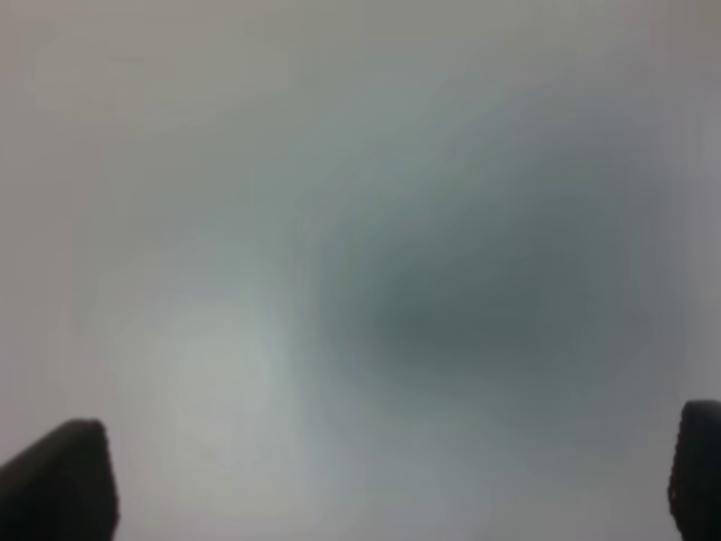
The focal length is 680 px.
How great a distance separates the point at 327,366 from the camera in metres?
0.288

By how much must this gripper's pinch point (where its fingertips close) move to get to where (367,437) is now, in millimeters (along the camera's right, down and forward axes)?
(0, 40, 168)

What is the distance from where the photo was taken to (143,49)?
286 millimetres

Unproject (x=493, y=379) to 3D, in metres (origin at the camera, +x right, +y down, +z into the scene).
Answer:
(0.055, 0.045, 0.290)

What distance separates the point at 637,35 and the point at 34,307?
275 mm

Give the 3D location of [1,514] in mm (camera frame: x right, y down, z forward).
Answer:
(-46, 31, 88)

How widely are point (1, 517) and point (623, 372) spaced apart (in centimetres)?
25.7

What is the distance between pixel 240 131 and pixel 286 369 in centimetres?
10.1

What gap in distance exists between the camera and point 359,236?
0.948ft

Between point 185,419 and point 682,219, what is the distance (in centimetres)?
22.5

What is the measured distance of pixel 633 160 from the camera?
0.958 ft

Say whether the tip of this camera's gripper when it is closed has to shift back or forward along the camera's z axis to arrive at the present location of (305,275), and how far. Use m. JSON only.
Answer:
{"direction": "forward", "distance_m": 0.168}

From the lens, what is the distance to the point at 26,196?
0.285 meters

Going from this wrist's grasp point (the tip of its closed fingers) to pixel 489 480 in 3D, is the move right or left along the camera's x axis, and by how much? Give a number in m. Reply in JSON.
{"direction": "right", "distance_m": 0.051}

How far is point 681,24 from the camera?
0.292 meters

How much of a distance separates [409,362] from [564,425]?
0.232ft

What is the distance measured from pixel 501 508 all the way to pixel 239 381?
0.122 m

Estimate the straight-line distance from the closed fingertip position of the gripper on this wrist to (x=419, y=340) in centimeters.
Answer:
17.1

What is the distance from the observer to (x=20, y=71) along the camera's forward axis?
28.4cm

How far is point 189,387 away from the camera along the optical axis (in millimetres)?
287

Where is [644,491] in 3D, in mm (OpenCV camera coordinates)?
(118, 93, 291)

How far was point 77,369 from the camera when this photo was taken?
28.6 cm
